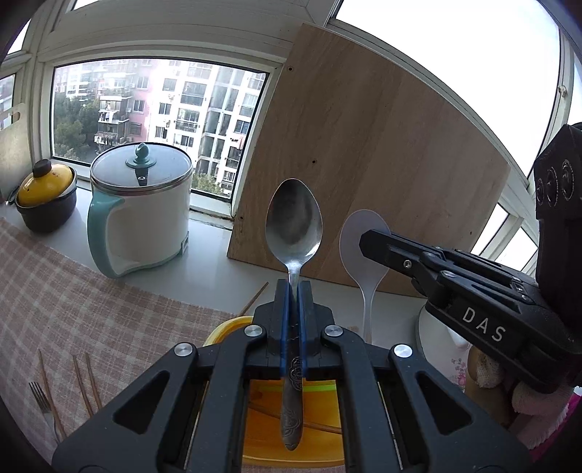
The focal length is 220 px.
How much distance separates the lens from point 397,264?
0.117 metres

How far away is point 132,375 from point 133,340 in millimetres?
50

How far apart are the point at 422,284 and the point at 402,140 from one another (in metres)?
0.299

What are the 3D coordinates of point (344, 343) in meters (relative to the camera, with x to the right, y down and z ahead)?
(0.019, 0.040, 0.070)

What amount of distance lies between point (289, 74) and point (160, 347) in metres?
0.404

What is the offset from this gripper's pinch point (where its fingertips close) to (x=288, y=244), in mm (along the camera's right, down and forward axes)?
(-2, -25, 12)

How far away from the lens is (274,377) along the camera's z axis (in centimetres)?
6.6

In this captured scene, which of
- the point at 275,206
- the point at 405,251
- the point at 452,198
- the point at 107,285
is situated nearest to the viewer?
the point at 405,251

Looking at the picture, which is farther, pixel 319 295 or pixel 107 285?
pixel 319 295

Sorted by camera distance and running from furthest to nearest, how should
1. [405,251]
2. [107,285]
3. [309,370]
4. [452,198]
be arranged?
[452,198]
[107,285]
[405,251]
[309,370]

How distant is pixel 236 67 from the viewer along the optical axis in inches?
12.57

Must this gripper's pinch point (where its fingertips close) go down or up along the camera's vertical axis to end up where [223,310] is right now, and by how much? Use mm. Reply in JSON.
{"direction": "down", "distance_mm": 84}

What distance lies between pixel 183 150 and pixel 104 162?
13.8 cm

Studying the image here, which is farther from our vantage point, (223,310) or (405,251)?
(223,310)

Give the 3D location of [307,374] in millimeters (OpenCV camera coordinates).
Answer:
(5, 49, 65)

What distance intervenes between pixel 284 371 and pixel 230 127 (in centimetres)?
43.4

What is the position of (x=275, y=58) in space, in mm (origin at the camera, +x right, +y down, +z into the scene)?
(-25, -266, 272)

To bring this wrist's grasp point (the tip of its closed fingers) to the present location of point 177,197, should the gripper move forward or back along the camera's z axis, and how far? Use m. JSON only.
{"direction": "forward", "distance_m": 0.148}

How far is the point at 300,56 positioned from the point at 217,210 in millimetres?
342

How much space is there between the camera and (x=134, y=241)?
0.252m

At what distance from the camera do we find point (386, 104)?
0.924 feet

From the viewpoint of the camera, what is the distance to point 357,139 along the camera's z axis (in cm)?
30.8

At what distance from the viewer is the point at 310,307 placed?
0.092m

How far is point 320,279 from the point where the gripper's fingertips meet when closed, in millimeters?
312

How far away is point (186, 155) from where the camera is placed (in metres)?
0.325

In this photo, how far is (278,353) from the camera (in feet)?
0.230

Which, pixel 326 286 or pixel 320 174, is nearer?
pixel 320 174
